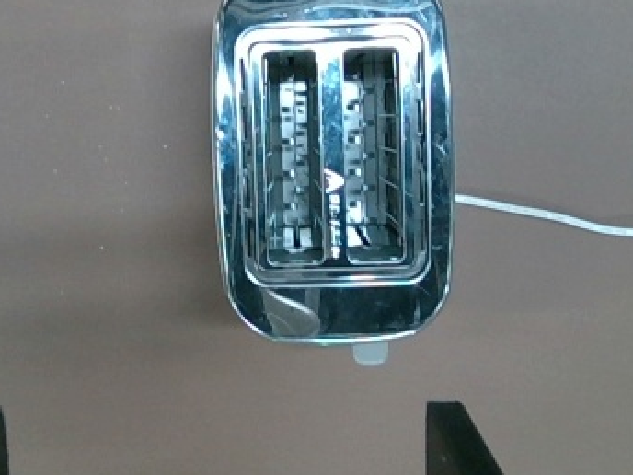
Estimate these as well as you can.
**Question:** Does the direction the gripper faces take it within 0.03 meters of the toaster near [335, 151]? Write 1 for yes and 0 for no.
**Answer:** 0

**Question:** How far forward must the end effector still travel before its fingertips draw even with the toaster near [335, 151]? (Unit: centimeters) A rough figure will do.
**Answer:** 30 centimeters

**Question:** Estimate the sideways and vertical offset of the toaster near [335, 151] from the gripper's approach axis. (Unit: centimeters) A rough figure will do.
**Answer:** right by 6 centimeters, up by 3 centimeters

